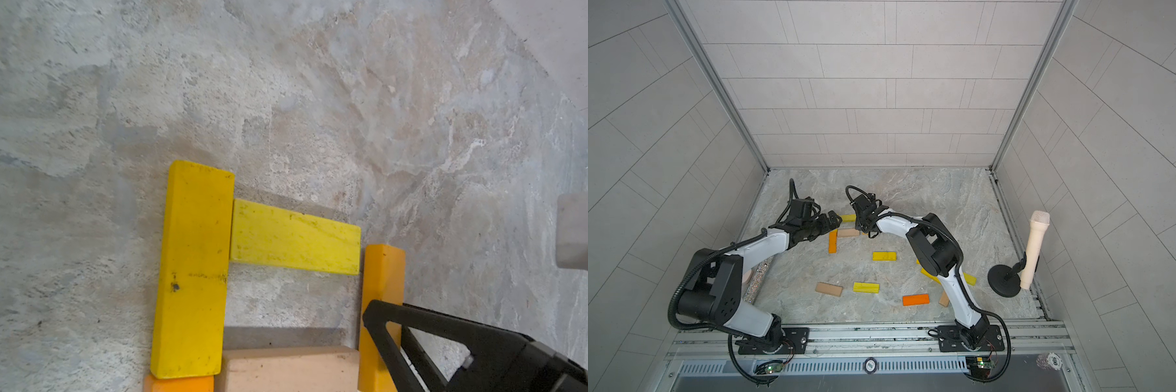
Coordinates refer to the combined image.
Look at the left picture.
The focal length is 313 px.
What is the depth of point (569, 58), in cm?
42.2
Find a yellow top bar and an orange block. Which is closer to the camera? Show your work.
Yellow top bar: pixel (294, 242), depth ≈ 16.7 cm
Orange block: pixel (384, 272), depth ≈ 20.3 cm
Depths: 16.7 < 20.3
Closer to the camera: yellow top bar
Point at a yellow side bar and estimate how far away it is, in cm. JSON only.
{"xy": [191, 267], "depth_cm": 13.8}
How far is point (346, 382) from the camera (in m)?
0.181
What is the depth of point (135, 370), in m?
0.138
